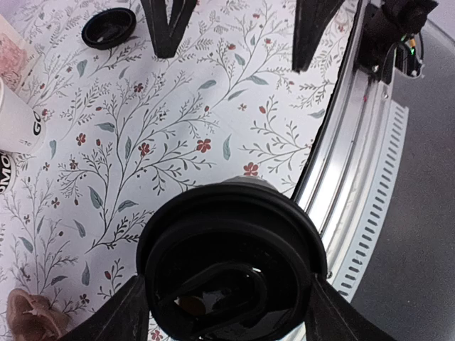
what's the side-to-side gap from the fingers to the black lid @ column 109, row 28
Answer in cm.
=> 18.9 centimetres to the left
up or down in the cam view to aim at the black lid @ column 109, row 28
=> up
wrist view, how much up or down to line the jaws with the cup @ column 23, row 128? Answer in cm.
=> 3.2 centimetres up
Along the gripper's forward direction, how far do the fingertips have left to the cup @ column 23, row 128? Answer in cm.
=> 16.7 centimetres
